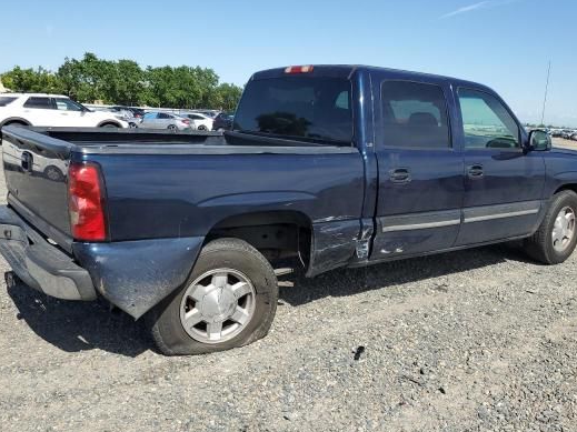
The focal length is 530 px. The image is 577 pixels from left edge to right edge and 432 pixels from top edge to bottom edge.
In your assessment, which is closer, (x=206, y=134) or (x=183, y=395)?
(x=183, y=395)

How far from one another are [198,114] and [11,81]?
4135 cm

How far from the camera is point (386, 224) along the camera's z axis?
4.07 meters

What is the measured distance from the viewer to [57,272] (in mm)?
2941

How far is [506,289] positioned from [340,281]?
1.57 m

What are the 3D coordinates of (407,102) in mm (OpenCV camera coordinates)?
(967, -921, 4319)

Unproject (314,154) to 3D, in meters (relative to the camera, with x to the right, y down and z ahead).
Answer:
(0.18, -0.42, 3.63)

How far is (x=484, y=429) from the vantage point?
2771mm

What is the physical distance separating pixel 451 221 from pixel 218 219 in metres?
2.24

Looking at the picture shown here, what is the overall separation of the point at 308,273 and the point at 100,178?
1.64 metres

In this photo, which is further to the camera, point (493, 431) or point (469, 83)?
point (469, 83)

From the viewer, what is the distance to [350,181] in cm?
379

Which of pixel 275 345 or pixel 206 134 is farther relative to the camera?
pixel 206 134

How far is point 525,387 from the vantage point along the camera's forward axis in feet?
10.5

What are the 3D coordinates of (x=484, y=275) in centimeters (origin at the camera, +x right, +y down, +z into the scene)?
(199, 61, 537)

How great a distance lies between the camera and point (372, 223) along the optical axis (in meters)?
4.00

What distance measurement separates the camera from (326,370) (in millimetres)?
3330

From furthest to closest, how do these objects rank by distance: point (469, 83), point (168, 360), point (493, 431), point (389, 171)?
1. point (469, 83)
2. point (389, 171)
3. point (168, 360)
4. point (493, 431)

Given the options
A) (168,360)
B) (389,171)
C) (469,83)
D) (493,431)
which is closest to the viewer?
(493,431)

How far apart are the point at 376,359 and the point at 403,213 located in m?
1.22

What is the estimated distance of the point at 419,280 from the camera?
202 inches

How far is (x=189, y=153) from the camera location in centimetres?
310

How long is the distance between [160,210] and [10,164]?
1779mm
